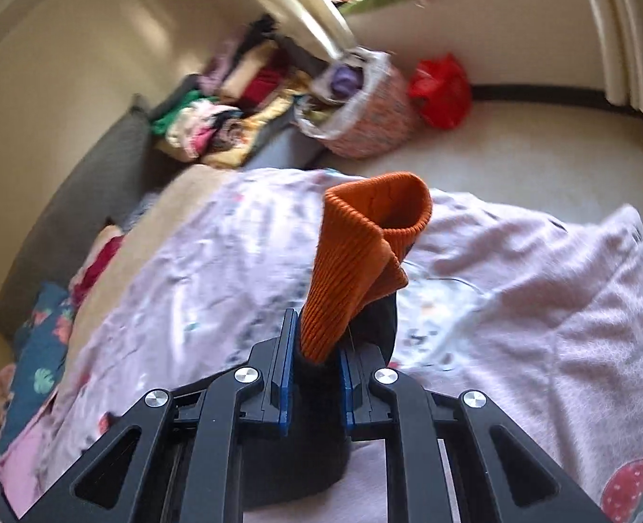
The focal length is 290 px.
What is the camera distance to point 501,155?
87.0cm

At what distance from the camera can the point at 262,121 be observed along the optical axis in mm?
1371

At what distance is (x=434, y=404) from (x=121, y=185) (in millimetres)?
2057

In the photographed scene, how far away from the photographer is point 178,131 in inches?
50.58

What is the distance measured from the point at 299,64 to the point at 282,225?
1.469 m

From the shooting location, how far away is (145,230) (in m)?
1.101

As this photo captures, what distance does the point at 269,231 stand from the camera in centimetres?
37.4

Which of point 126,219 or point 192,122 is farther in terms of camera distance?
point 126,219

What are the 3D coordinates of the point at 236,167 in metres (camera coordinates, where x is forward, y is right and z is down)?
(1.363, -0.424, -0.465)

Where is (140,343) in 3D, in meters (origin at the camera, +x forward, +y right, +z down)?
(0.431, -0.318, 0.150)

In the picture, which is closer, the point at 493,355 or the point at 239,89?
the point at 493,355

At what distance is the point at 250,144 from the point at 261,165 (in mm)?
121

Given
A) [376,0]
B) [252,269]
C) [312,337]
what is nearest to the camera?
[312,337]

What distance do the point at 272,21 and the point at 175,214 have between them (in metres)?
1.368

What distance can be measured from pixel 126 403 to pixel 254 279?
11.94 inches

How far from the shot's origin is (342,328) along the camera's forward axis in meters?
0.086

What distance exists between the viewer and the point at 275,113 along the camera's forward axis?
54.67 inches

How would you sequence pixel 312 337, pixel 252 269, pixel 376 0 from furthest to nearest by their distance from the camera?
pixel 376 0 > pixel 252 269 > pixel 312 337

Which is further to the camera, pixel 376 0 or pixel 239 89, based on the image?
pixel 239 89

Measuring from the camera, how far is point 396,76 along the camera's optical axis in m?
1.056

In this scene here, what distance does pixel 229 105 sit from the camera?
133.5 centimetres

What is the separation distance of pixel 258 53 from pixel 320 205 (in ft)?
4.954

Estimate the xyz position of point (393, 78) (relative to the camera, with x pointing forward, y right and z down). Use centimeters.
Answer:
(104.9, 31.6, -77.7)
